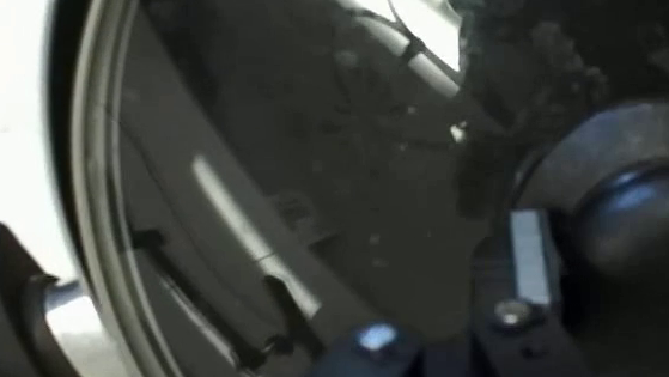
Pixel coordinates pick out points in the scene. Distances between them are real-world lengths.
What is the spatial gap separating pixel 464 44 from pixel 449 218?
4.1 cm

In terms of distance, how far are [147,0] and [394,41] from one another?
0.184ft

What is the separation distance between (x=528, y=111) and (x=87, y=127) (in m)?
0.101

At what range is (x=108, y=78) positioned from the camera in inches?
8.42

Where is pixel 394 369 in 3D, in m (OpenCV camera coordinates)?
(0.008, 0.023, 0.112)

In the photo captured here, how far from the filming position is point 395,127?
205 mm

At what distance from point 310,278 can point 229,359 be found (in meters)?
0.030

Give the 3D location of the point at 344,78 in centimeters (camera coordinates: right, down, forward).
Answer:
(0.3, -2.5, 20.4)

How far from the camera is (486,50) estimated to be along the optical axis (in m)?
0.196

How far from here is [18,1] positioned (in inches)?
12.41

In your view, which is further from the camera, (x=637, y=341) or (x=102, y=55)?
(x=102, y=55)

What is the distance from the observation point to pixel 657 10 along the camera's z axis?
0.614 ft

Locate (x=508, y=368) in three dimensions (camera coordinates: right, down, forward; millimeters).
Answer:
(22, 23, 112)

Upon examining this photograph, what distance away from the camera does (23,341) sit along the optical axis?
244 mm

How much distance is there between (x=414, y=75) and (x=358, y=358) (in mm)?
99

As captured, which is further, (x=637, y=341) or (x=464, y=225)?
(x=464, y=225)

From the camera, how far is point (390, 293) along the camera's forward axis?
21.5 cm

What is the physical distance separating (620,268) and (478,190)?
0.063 metres

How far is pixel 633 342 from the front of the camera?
147 mm

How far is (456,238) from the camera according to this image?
20.8 cm
